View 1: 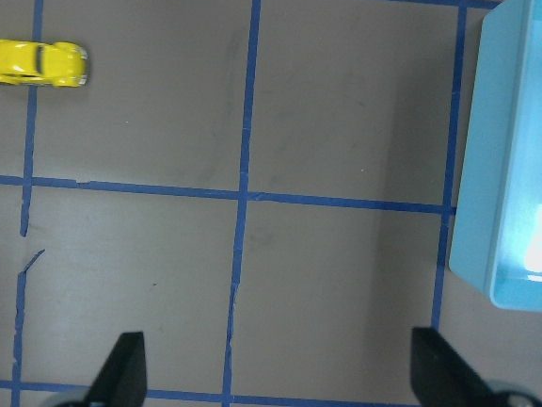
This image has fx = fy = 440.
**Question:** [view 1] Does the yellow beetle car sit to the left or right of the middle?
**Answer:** left

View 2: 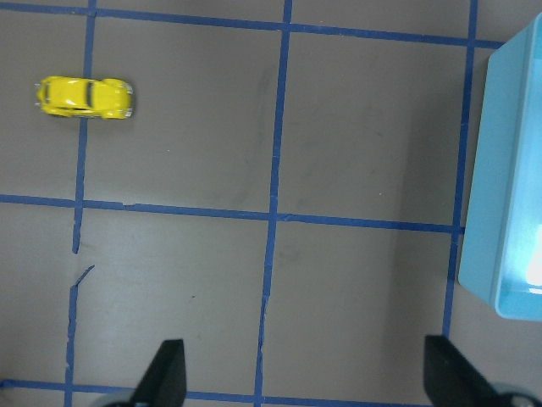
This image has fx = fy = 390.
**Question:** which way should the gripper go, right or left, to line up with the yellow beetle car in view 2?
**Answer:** left

